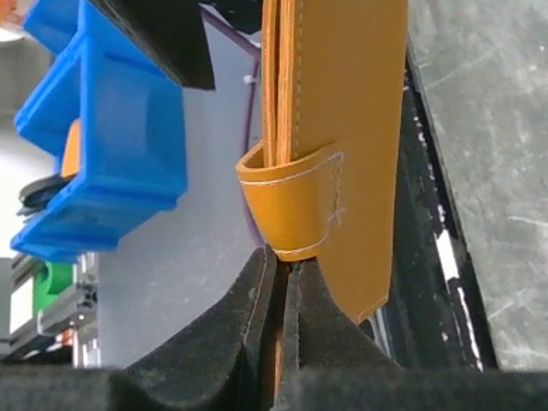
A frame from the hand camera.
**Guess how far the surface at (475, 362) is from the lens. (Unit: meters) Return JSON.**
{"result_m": 0.344}

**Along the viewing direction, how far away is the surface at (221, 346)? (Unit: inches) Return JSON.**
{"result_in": 3.4}

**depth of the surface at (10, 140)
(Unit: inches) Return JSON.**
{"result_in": 105.3}

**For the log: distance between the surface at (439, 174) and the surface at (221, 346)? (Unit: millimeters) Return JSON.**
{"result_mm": 319}

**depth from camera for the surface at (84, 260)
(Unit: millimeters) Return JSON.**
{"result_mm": 801}

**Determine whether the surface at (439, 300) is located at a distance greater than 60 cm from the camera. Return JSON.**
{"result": false}

